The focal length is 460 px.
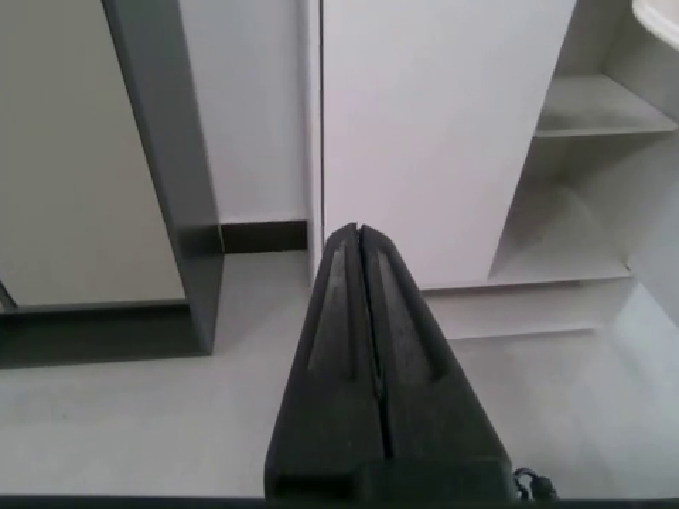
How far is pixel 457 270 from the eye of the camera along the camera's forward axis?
60.4 cm

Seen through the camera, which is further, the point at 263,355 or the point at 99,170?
the point at 263,355

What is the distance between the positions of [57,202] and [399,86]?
0.36 meters

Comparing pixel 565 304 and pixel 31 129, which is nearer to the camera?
pixel 31 129

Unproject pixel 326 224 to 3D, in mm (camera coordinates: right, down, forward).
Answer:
(-16, -34, 528)

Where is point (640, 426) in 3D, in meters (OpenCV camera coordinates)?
(0.397, 0.227, 0.619)

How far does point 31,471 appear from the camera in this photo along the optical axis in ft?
1.75

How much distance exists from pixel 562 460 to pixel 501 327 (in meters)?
0.20

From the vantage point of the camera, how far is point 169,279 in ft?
1.81

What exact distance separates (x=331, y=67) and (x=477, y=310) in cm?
45.3

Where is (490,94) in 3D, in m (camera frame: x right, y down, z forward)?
(0.143, -0.153, 0.448)

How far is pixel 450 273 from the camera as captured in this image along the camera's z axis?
0.60 metres

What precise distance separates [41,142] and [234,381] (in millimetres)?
380

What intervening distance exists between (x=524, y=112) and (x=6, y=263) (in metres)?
0.58

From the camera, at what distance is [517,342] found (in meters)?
0.71

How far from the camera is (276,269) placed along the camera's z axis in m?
0.80

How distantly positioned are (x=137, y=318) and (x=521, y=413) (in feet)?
1.83

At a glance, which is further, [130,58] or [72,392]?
[72,392]

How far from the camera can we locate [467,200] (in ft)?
1.73

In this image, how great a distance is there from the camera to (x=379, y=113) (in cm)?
44.8

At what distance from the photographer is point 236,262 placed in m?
0.81
